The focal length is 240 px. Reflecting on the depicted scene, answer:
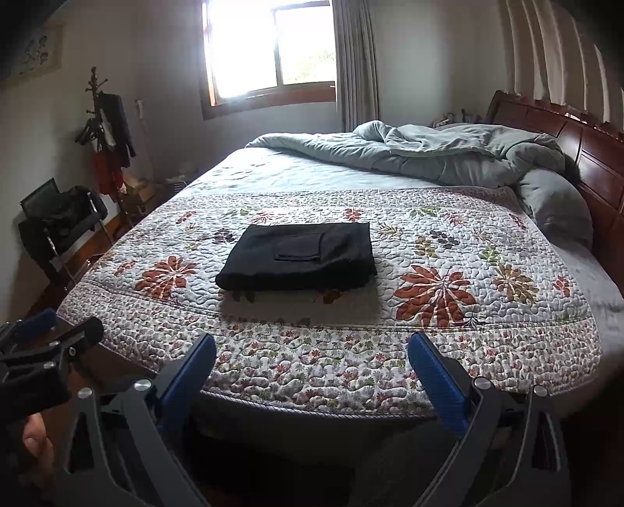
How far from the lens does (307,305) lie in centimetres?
43.8

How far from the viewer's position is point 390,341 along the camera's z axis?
0.364 metres

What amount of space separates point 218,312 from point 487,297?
535mm

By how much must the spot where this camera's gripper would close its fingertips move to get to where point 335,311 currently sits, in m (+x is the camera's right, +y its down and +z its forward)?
(0.041, 0.044, 0.294)

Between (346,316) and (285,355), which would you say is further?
(346,316)

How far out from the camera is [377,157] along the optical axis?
41.27 inches

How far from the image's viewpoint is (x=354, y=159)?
44.36 inches

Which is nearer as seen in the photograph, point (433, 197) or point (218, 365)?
point (218, 365)

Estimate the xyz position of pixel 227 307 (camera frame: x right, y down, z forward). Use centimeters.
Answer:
(-16.4, 8.1, 44.5)

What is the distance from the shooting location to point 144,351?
353 millimetres

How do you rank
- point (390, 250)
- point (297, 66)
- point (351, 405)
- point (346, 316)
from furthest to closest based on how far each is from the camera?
1. point (297, 66)
2. point (390, 250)
3. point (346, 316)
4. point (351, 405)

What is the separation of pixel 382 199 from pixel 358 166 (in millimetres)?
429

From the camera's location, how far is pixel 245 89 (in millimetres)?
1886

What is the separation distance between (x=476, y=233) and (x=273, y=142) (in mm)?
1430

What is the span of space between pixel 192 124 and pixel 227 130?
1.453 feet

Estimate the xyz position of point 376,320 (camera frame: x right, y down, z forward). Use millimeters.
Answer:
(111, 94, 400)

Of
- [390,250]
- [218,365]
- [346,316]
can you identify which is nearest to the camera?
[218,365]

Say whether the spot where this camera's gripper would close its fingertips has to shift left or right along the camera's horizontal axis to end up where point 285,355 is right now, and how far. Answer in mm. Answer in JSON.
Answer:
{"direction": "left", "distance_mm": 42}

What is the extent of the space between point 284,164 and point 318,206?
2.097ft

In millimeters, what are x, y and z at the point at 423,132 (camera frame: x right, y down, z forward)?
(587, -703, 1018)

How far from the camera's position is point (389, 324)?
390 millimetres

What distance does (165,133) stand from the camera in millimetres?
2058

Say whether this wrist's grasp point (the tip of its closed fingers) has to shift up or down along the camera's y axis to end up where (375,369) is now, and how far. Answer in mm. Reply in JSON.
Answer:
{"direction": "down", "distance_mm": 117}

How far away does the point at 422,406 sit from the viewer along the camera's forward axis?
0.880 feet

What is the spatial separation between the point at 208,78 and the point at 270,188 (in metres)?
1.916

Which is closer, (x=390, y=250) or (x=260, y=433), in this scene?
(x=260, y=433)

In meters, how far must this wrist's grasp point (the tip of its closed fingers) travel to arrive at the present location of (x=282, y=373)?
0.242
